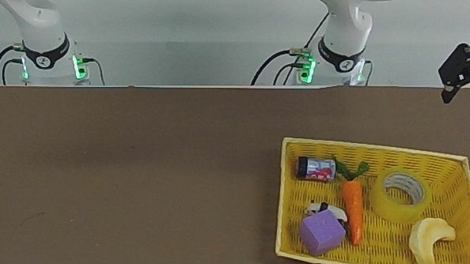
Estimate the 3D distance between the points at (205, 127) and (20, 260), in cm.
51.5
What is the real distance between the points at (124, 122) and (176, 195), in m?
0.245
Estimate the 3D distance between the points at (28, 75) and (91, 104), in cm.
28.0
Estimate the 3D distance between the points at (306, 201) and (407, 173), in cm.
22.0
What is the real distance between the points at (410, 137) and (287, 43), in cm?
90.4
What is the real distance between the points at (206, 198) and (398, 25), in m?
1.278
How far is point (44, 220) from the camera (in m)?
1.010
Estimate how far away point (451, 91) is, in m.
0.736
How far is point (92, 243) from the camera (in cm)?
98.0
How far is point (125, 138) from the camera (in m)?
1.143
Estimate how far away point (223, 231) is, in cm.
100.2
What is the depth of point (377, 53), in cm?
197.0
